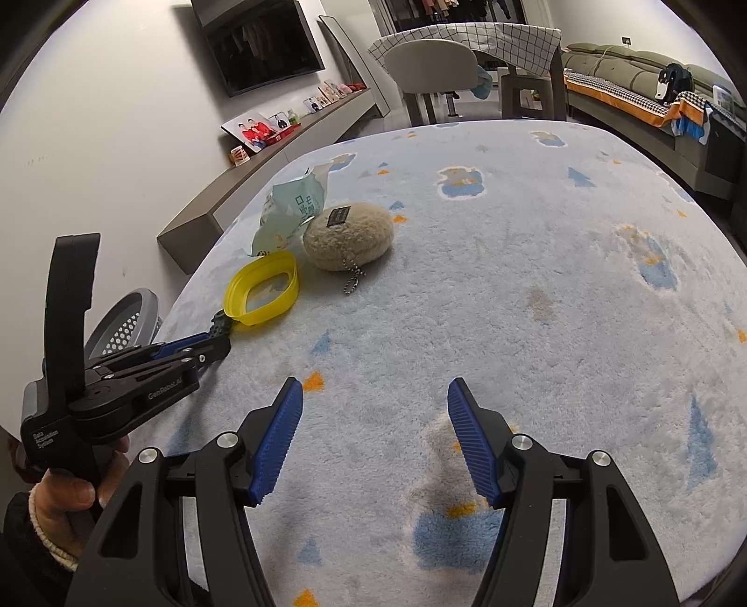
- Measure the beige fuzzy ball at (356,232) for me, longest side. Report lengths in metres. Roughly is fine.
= 0.07
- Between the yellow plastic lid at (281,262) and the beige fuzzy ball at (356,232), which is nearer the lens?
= beige fuzzy ball
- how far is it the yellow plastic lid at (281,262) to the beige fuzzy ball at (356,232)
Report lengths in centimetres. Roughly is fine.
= 9
